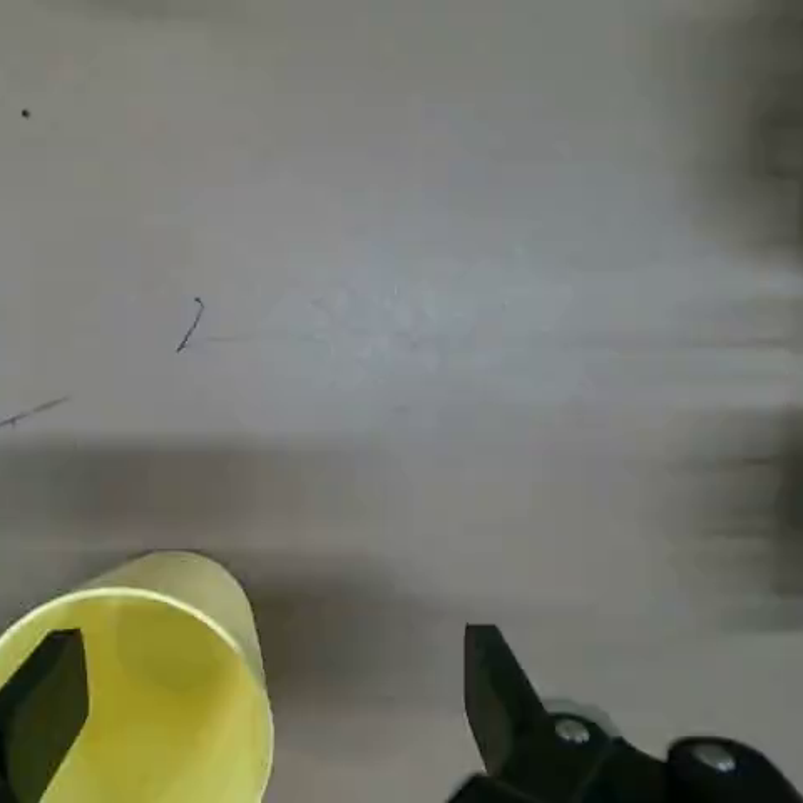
the yellow cup distance along gripper axis: 2 inches.
L/R of the yellow cup w.r.t. gripper: Left.
